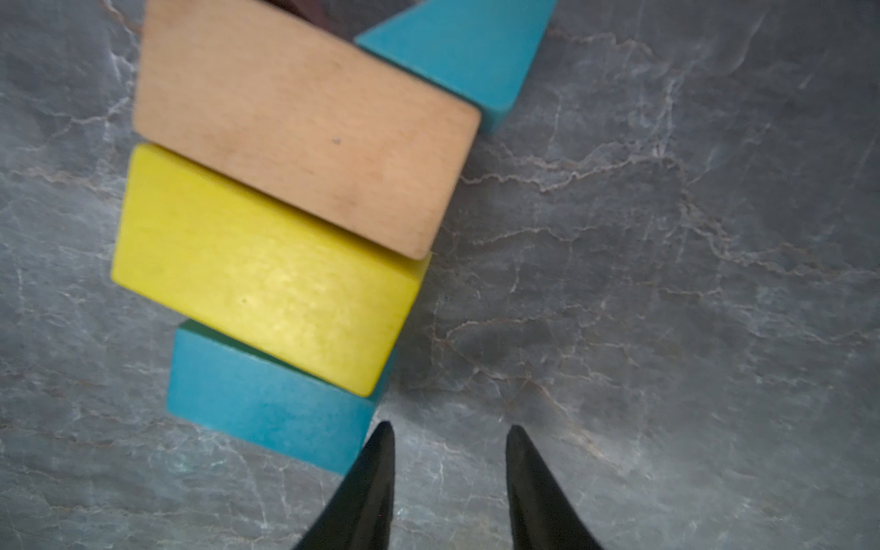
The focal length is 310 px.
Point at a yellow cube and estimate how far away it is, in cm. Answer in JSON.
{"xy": [230, 256], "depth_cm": 6.3}
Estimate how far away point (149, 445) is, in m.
0.11
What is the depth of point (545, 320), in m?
0.10
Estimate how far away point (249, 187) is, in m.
0.06
